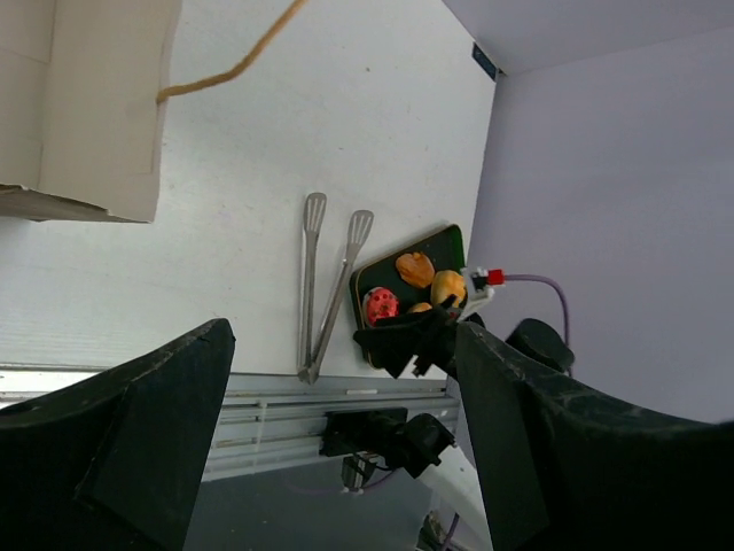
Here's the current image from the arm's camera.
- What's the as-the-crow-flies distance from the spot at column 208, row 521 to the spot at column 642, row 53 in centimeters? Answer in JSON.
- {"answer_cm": 107.4}
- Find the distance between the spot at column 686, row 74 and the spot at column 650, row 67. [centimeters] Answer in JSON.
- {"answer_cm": 6.2}
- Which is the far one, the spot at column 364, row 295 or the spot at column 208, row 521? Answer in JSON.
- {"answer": "spot at column 364, row 295"}
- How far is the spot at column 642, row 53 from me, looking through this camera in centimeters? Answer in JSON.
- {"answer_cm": 84.3}
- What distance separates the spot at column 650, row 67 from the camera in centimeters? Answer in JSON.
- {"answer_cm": 83.0}
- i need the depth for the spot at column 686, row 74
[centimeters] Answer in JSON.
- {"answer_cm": 79.1}
